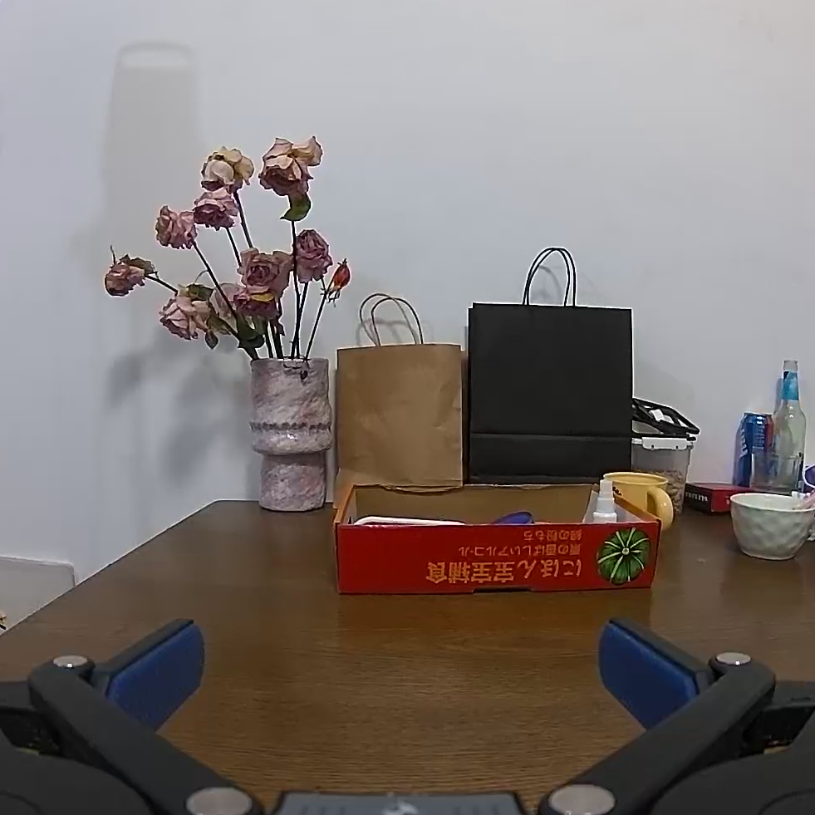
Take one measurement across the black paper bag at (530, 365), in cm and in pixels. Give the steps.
Physical size: about 25.3 cm
Opposite edges: (468, 365), (631, 365)
Size in the image = 631 - 468 = 163 px
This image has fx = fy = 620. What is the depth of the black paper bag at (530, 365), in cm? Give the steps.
Distance from the camera = focal length * physical size / size in the image = 620 * 25.3 / 163 = 96.2 cm
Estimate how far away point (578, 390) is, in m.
0.910
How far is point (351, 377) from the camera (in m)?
1.003
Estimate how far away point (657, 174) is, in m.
0.952
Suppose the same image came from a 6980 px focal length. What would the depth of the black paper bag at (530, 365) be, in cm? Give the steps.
Distance from the camera = focal length * physical size / size in the image = 6980 * 25.3 / 163 = 1083.4 cm
